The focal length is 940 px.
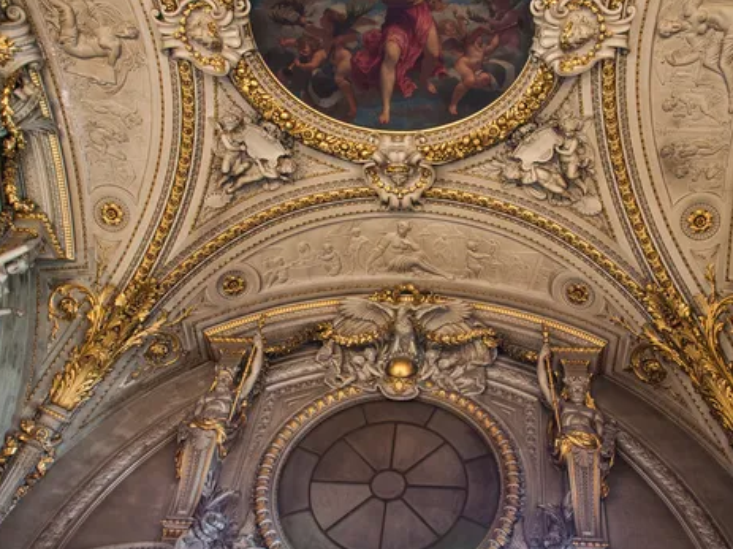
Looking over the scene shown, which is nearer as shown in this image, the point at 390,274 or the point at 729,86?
the point at 729,86

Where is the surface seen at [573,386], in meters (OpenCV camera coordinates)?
(2.08, 1.13, 9.41)

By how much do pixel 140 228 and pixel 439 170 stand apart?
329 centimetres

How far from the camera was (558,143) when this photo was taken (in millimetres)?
9780

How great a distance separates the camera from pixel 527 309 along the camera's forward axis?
1034 cm

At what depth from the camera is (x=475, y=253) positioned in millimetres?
10494

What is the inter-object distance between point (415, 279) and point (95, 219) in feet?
11.7

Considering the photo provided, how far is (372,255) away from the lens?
10.7 metres

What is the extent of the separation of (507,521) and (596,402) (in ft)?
5.75

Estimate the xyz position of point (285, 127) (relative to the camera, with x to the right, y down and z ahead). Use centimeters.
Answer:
(-86, -157, 1011)

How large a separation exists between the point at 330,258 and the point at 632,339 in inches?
135

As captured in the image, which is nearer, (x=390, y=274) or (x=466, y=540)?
(x=466, y=540)

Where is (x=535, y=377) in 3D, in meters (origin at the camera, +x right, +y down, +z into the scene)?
(1.79, 1.09, 9.93)

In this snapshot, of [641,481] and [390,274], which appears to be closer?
[641,481]

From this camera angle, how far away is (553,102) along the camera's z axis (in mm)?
9779

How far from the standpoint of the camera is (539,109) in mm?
9812

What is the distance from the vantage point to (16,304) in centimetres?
949

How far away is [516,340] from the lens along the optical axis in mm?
10207

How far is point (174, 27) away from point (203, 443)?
4135 mm

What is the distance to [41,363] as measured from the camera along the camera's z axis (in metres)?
9.56

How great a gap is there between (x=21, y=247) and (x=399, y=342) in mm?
3880
